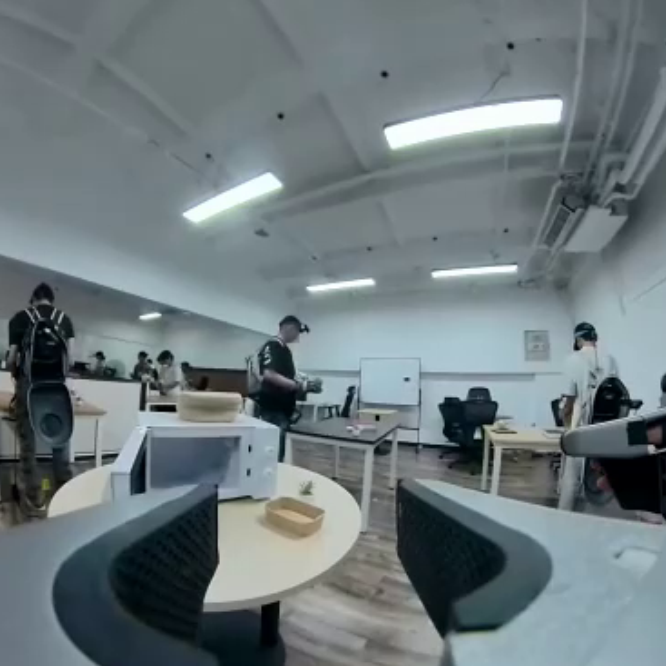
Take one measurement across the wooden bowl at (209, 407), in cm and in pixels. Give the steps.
Physical size ≈ 21.1 cm
Opposite edges: (176, 406), (240, 406)
Size in pixels = 240 - 176 = 64 px
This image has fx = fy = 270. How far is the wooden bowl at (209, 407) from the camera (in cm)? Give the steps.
Depth = focal length · physical size / size in pixels = 270 · 21.1 / 64 = 89.0 cm
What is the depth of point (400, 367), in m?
5.31
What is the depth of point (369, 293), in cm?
582.0
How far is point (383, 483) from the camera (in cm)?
308.4
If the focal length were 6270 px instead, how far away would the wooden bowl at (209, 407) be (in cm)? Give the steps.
Depth = focal length · physical size / size in pixels = 6270 · 21.1 / 64 = 2067.1 cm
